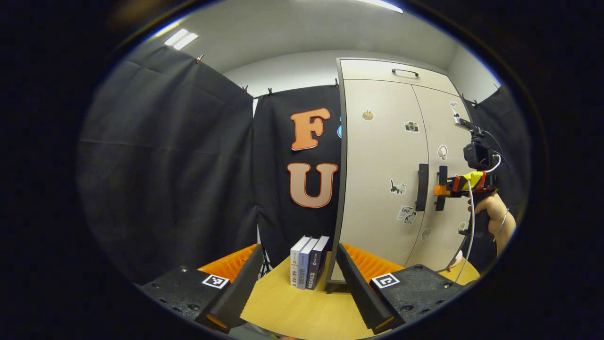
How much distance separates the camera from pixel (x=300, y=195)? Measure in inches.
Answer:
Around 43.3 inches.
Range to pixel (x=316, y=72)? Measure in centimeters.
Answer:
Around 131.0 centimeters.
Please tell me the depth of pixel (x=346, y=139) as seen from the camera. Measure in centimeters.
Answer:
Around 43.6 centimeters.
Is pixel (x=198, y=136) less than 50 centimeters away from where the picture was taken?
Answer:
No.
